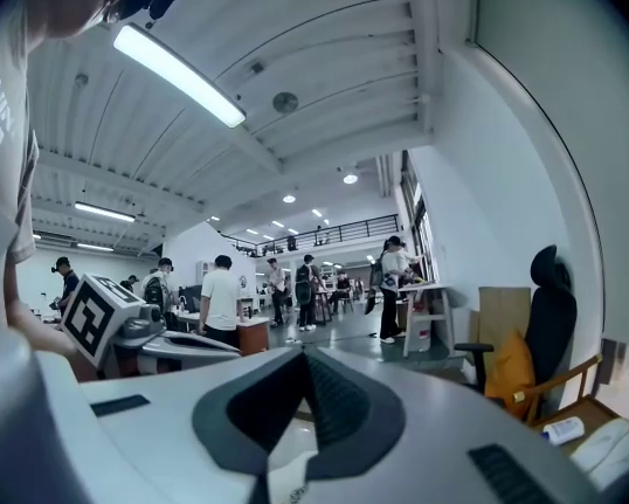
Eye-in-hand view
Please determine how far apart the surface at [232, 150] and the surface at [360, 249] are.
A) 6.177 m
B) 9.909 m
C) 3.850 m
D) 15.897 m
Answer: C
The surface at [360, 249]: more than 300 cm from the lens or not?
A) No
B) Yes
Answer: B
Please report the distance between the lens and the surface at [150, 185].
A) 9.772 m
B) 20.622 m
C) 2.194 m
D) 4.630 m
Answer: C
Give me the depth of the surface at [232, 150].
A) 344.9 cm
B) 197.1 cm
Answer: B
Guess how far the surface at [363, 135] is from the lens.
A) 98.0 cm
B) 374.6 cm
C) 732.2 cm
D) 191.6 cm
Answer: D
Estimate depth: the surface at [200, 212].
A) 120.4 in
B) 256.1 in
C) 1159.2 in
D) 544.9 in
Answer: A
